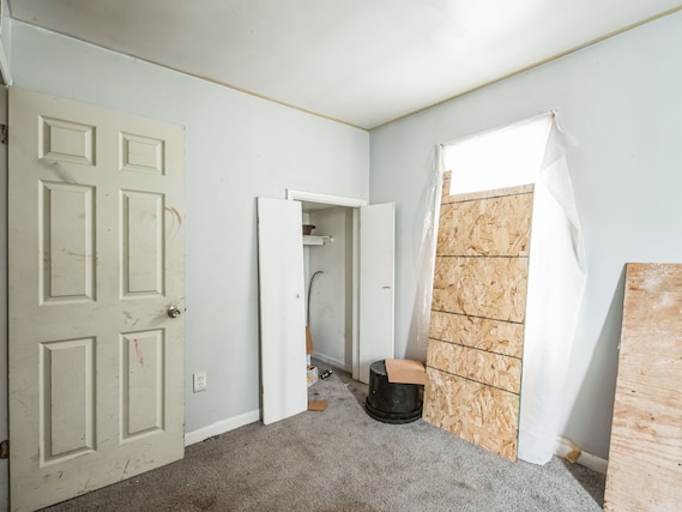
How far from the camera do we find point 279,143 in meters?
2.83

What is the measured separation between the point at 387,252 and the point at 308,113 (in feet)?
4.77

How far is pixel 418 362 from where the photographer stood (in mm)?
2916

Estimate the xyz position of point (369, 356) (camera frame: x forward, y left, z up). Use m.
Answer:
(3.33, -0.29, -1.00)

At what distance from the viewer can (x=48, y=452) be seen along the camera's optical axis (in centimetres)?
181

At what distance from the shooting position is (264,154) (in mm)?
2738

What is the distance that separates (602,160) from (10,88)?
3.27 meters

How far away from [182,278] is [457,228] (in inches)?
79.2

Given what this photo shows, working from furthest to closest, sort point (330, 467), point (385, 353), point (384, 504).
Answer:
point (385, 353) > point (330, 467) > point (384, 504)

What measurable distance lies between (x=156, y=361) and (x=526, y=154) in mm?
2804

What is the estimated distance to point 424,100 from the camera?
9.21ft

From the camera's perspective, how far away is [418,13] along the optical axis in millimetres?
1780

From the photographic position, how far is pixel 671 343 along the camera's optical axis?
171 cm

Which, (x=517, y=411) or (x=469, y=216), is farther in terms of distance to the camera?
(x=469, y=216)

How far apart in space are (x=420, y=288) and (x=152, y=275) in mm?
2099

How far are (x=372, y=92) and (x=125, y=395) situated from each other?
2700mm

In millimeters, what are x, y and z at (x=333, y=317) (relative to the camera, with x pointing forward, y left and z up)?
(4189, 87, -761)

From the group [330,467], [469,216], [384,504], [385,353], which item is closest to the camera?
[384,504]

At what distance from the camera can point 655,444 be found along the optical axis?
5.54 feet

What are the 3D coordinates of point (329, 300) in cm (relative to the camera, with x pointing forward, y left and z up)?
(428, 15, -56)

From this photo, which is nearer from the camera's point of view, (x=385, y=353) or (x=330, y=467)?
(x=330, y=467)

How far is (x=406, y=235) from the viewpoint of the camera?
3.14 meters
